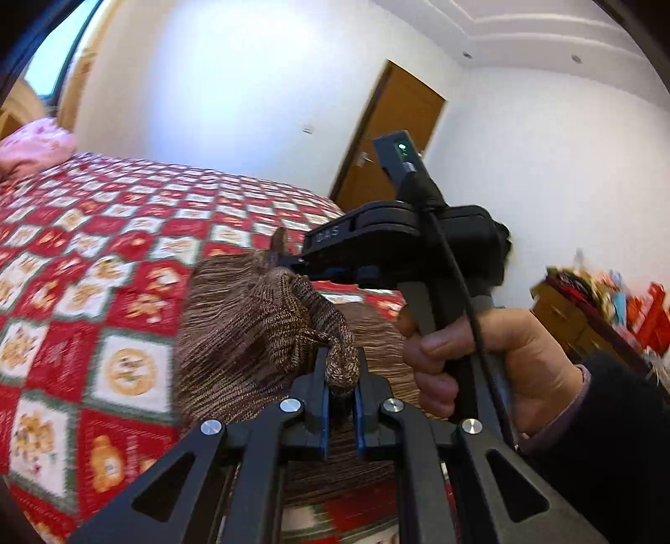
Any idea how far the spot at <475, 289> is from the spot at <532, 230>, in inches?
~77.7 inches

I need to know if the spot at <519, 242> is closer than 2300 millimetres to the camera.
Yes

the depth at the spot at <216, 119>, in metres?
~1.563 metres

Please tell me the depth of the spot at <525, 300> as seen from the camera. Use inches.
~59.4 inches

